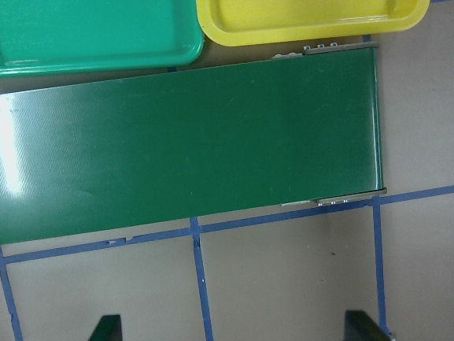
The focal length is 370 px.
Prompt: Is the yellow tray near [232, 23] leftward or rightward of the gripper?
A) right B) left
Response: A

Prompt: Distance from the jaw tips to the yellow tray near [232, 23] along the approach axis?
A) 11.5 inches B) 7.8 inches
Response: A

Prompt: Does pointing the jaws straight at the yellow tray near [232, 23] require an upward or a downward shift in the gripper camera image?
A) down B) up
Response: B

